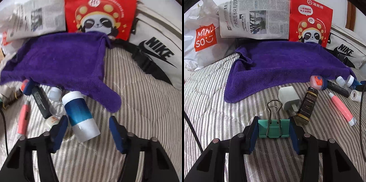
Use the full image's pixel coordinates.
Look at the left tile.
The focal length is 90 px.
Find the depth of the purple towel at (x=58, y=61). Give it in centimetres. approximately 21 centimetres
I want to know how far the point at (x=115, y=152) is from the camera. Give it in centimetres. approximately 11 centimetres
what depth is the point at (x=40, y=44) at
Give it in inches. approximately 11 inches
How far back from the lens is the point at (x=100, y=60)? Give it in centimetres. approximately 17 centimetres
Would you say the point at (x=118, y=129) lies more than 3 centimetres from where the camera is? yes
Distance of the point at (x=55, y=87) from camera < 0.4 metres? yes
